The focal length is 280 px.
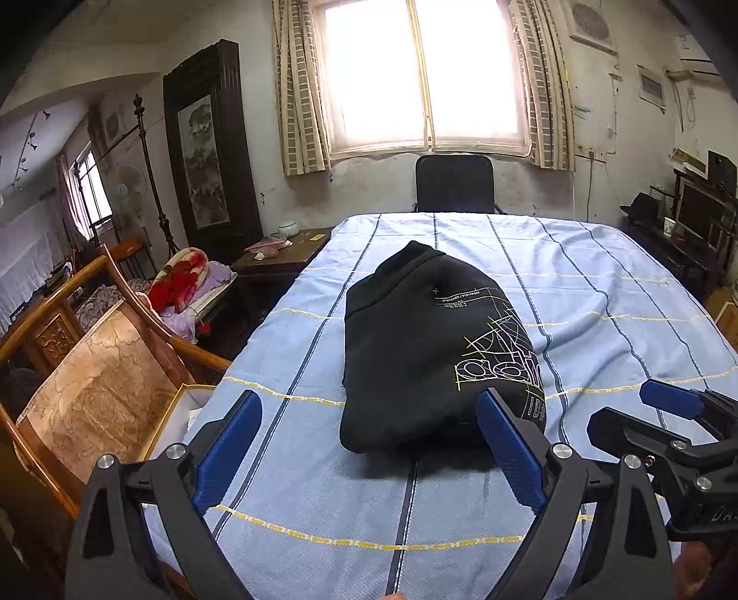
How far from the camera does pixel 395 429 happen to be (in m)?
0.21

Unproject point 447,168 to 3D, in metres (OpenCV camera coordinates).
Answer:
(0.401, -0.764, 1.313)

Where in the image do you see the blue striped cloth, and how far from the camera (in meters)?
(600, 296), 0.396 meters

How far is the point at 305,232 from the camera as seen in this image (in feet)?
5.39

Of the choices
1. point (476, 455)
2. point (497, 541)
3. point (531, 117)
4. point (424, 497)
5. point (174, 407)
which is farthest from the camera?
point (531, 117)

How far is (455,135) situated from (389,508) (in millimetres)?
1570

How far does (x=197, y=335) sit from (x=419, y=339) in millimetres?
1404

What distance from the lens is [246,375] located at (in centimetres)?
35.4

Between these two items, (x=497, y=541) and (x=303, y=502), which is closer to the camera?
(x=497, y=541)

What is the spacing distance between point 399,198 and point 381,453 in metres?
1.47

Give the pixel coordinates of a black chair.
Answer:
(455, 183)

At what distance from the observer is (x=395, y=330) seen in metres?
0.31

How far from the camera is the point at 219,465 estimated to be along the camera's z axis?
2.84 inches

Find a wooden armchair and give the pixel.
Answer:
[92, 369]

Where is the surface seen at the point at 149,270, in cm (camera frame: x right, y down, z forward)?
(-204.9, -40.9, 203.9)

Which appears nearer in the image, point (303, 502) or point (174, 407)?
point (303, 502)

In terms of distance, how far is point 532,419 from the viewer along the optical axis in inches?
8.11

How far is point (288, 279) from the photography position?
1382 millimetres

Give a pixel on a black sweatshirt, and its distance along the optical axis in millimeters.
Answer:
(429, 351), 261 millimeters

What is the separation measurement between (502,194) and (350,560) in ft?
5.38

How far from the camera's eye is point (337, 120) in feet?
4.43

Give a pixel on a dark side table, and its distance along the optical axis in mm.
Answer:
(282, 259), 1372 mm
